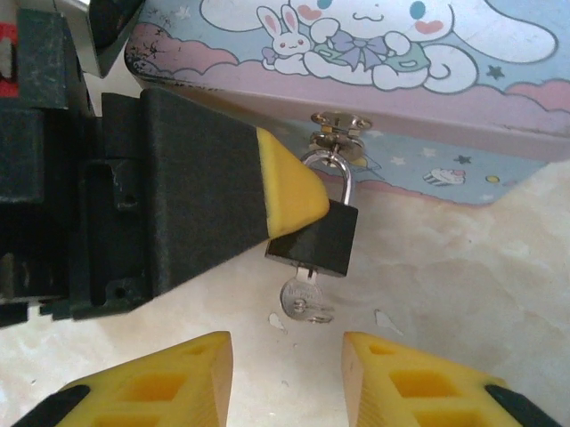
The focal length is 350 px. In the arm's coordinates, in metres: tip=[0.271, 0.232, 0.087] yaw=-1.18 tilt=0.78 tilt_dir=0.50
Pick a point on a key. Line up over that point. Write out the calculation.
Key: pixel (302, 300)
Spot straight below the gripper: (303, 343)
Error right in the image ≈ 0.001 m
Error up in the image ≈ 0.017 m
Image right, in the arm's axes = (cos(yaw), sin(yaw)) = (cos(-1.18), sin(-1.18)) = (0.381, -0.925)
Image up, in the arm's axes = (-sin(yaw), cos(yaw)) = (0.925, 0.381)
Move = error right × image right + error up × image up = 0.001 × (0.381, -0.925) + 0.017 × (0.925, 0.381) = (0.016, 0.006) m
New position = tip + move = (0.271, 0.232) + (0.016, 0.006) = (0.287, 0.238) m
Distance to move = √(0.016² + 0.006²) = 0.017 m
Lined up before the move (within 0.02 m)? 0.017 < 0.02, so yes
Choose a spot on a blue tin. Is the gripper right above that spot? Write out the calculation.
Blue tin: pixel (463, 133)
Spot straight below the gripper: (303, 343)
Error right in the image ≈ 0.059 m
Error up in the image ≈ 0.068 m
Image right, in the arm's axes = (cos(yaw), sin(yaw)) = (cos(-1.18), sin(-1.18)) = (0.381, -0.925)
Image up, in the arm's axes = (-sin(yaw), cos(yaw)) = (0.925, 0.381)
Move = error right × image right + error up × image up = 0.059 × (0.381, -0.925) + 0.068 × (0.925, 0.381) = (0.085, -0.029) m
New position = tip + move = (0.271, 0.232) + (0.085, -0.029) = (0.356, 0.203) m
Distance to move = √(0.085² + (-0.029)²) = 0.090 m
Lined up (within 0.02 m)? 0.090 ≥ 0.02, so no
